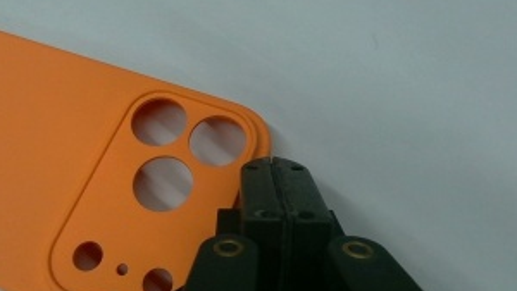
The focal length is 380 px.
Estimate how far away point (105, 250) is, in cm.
9.0
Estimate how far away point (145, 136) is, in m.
0.110
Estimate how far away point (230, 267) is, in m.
0.062
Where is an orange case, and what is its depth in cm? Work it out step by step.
Position in the image: (9, 155)
Endpoints: (6, 290), (78, 56)
Span in the image = √((78 - 6)² + (290 - 56)²) = 245 px
Physical span ≈ 6.9 cm
Depth = focal length · physical span / span in the image = 380 · 6.9 / 245 = 10.7 cm
